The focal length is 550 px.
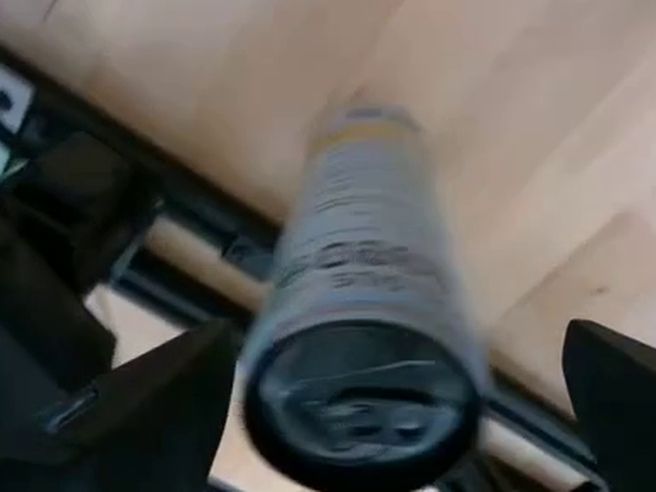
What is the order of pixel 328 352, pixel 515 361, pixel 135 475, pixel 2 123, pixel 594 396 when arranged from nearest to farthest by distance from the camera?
pixel 135 475, pixel 594 396, pixel 328 352, pixel 2 123, pixel 515 361

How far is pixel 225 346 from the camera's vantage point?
100 mm

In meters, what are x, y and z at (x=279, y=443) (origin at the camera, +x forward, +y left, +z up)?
(0.126, 0.011, -0.046)

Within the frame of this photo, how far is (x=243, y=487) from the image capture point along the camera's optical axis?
386mm

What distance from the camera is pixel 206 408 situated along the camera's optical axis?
0.301ft

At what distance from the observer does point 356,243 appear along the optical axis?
5.71 inches

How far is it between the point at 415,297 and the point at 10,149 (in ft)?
0.673

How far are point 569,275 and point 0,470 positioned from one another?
0.946 ft

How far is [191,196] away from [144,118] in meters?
0.042

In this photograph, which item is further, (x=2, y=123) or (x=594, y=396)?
(x=2, y=123)

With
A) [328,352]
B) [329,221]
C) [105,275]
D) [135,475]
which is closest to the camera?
[135,475]

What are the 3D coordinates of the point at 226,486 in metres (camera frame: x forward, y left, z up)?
(0.392, 0.073, -0.174)

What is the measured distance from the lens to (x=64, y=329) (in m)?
0.159

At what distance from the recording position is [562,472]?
373 millimetres

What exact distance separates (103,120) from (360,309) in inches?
7.44

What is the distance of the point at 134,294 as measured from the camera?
0.287 meters

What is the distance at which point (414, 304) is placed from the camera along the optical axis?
0.406ft

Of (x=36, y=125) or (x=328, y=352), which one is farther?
(x=36, y=125)

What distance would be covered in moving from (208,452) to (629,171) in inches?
9.61

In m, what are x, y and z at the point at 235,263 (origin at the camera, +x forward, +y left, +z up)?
(0.270, 0.046, -0.009)

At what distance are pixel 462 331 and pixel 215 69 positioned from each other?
0.575ft

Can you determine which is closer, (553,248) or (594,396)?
(594,396)

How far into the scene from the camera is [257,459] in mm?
371
